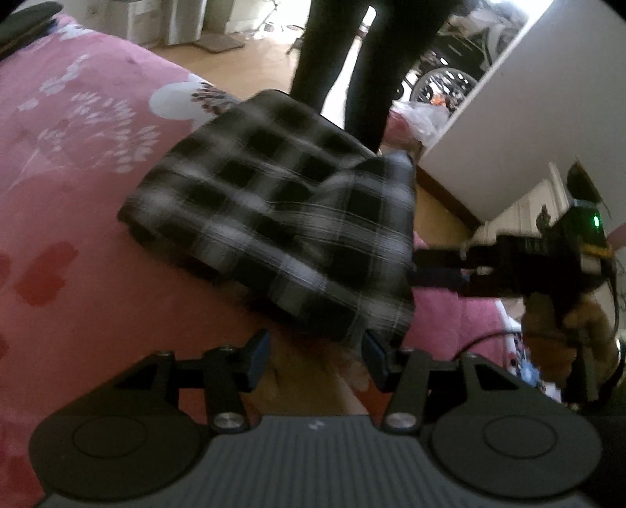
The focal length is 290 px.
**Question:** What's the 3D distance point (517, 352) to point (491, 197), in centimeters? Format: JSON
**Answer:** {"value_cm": 108.0}

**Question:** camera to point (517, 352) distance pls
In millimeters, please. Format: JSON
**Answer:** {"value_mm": 320}

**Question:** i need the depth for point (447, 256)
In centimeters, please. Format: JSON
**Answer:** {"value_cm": 21.7}

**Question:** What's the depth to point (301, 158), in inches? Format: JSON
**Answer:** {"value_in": 11.7}

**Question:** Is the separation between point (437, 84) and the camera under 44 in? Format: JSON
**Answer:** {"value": false}

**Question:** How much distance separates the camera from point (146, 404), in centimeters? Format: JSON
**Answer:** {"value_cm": 6.1}

